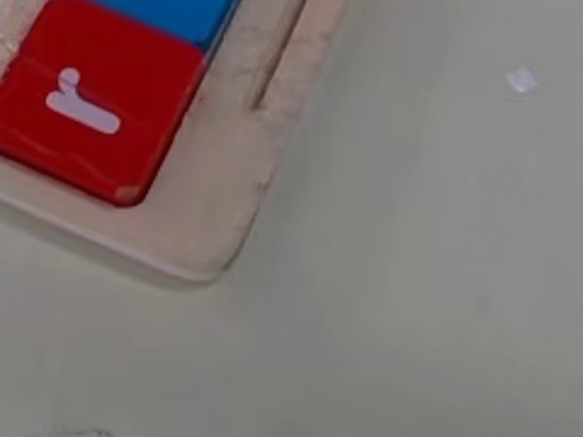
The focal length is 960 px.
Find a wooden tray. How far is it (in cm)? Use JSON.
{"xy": [185, 234], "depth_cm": 16.3}
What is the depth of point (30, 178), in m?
0.17
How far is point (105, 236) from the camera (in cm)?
16.3
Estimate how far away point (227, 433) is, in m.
0.15
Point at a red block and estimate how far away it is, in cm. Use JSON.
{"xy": [88, 108], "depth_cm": 16.2}
